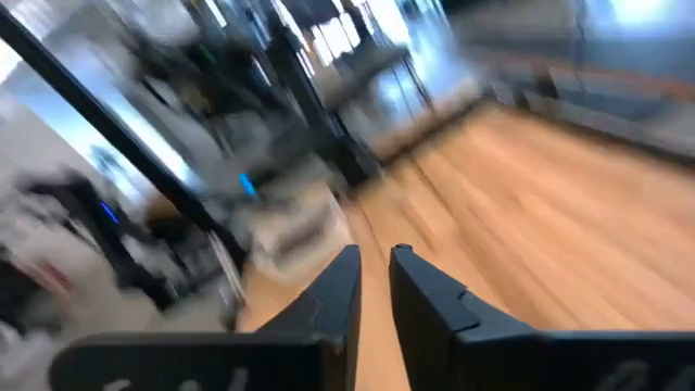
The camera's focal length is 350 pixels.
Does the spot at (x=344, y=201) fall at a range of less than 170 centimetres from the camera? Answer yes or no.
Yes
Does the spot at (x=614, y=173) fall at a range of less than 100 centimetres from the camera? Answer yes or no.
Yes
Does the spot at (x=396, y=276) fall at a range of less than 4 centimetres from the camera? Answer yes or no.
No
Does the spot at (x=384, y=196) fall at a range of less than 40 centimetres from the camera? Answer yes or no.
No
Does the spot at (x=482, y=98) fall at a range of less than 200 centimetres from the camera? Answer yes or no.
Yes
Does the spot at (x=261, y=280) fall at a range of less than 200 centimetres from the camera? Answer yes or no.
Yes
